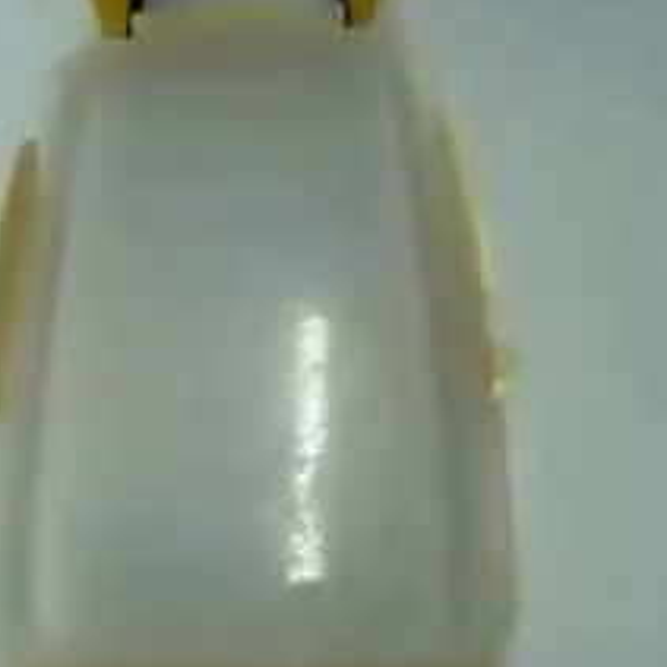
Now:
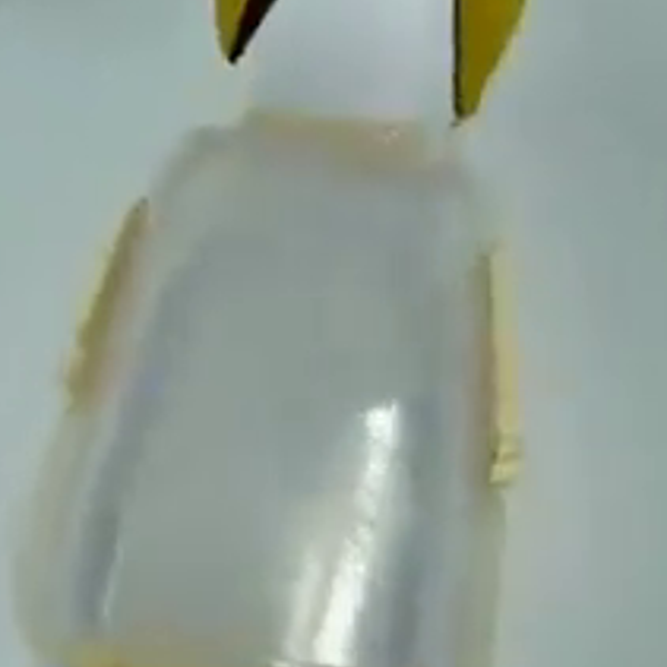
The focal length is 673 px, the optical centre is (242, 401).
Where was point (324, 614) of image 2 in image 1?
out of view
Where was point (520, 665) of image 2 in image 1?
out of view
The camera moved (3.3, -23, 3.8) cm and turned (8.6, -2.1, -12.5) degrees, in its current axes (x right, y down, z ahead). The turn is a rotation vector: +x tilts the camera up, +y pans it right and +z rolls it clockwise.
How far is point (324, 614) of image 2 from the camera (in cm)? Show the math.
In image 1: out of view, so can't triangulate
Estimated depth ≈ 20.6 cm
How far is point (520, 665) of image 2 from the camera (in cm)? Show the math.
In image 1: out of view, so can't triangulate
Estimated depth ≈ 19.5 cm
